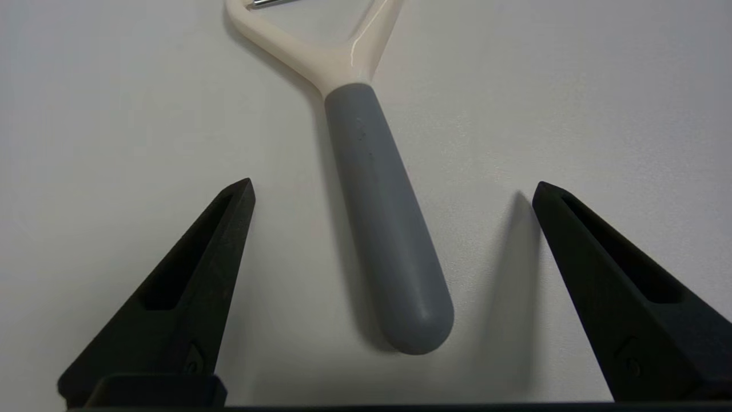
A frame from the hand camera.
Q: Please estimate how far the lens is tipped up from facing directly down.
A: 12 deg
